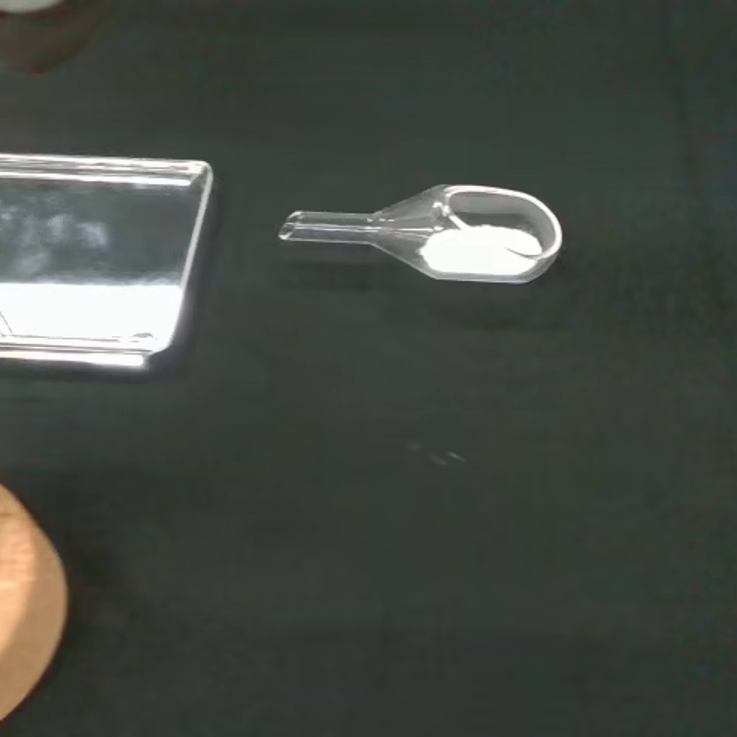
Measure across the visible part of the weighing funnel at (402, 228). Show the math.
Real size ≈ 10.7 cm
Opposite edges: (287, 221), (562, 239)
Size in the image = sqrt((562 - 287)^2 + (239 - 221)^2) = 276 px
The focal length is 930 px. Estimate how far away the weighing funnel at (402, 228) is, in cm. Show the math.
Depth = focal length * real size / size in the image = 930 * 10.7 / 276 = 36.1 cm
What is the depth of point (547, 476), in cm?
31.0
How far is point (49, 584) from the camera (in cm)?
28.0
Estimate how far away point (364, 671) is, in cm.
27.7
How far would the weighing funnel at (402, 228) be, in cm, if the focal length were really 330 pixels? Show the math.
Depth = focal length * real size / size in the image = 330 * 10.7 / 276 = 12.8 cm
